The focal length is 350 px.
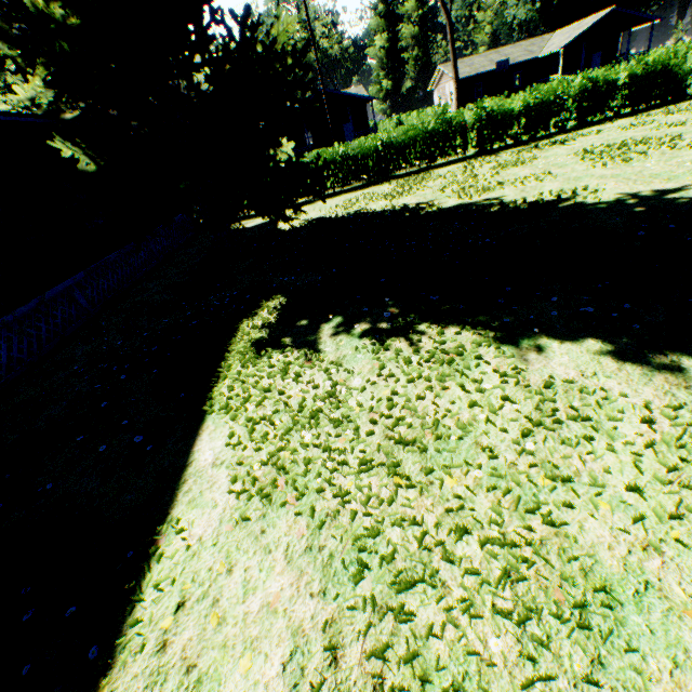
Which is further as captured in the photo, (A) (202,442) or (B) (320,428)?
(A) (202,442)

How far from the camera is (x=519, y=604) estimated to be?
2127 millimetres

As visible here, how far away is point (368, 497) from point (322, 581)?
69cm

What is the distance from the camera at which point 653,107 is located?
56.0 ft

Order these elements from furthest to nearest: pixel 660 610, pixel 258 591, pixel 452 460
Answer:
pixel 452 460 → pixel 258 591 → pixel 660 610

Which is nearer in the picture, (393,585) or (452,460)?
(393,585)

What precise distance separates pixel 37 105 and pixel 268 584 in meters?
10.9

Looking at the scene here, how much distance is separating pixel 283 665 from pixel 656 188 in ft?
34.6

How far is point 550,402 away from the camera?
338 cm

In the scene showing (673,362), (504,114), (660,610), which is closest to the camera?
(660,610)

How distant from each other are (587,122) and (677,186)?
13603 mm

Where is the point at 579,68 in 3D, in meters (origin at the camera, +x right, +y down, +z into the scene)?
(29.59, -35.22, 43.94)

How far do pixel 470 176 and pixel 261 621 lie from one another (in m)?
14.8

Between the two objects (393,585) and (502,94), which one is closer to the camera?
(393,585)

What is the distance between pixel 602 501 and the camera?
2518 mm

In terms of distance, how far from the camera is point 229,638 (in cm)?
235

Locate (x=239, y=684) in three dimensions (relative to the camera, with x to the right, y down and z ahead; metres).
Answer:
(-0.65, 2.08, 2.13)

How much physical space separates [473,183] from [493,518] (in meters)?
12.5

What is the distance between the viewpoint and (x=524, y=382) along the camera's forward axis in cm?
369

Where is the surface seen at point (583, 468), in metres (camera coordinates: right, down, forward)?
(1.89, 0.98, 2.75)

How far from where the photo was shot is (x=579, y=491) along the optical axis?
2.61 meters

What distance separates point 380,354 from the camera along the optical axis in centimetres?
477

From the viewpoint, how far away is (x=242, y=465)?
358 centimetres
